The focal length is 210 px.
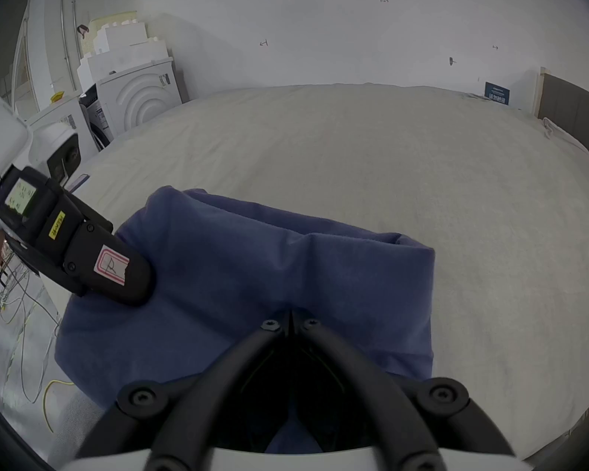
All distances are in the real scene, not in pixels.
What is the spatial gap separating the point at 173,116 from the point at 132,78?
1.649 feet

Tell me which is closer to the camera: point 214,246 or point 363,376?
point 363,376

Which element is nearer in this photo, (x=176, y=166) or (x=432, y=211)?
(x=432, y=211)

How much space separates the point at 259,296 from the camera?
113mm

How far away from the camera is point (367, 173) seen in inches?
8.70

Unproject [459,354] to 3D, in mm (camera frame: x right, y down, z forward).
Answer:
(100, 76, 91)

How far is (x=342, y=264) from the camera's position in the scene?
0.352 ft

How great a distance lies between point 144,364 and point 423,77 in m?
1.282

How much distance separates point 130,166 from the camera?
13.97 inches

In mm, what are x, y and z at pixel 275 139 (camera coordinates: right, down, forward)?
(-30, -152, 312)

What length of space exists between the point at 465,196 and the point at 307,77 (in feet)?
3.529

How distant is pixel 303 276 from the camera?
11.1cm

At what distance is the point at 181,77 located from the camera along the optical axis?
3.398ft

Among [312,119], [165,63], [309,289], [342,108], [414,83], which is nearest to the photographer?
[309,289]

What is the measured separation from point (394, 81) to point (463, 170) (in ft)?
3.035

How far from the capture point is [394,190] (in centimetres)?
19.7

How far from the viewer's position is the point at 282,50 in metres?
0.818

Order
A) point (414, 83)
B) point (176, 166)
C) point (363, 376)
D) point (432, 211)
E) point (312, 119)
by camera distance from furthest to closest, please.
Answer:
point (414, 83), point (312, 119), point (176, 166), point (432, 211), point (363, 376)

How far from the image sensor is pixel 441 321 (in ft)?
0.356

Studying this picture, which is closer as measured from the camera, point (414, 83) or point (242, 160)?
point (242, 160)

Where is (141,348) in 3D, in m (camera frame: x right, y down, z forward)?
(-0.100, 0.077, 0.103)

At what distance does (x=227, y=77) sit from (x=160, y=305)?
136.4 cm

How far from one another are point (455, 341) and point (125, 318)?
0.221 meters
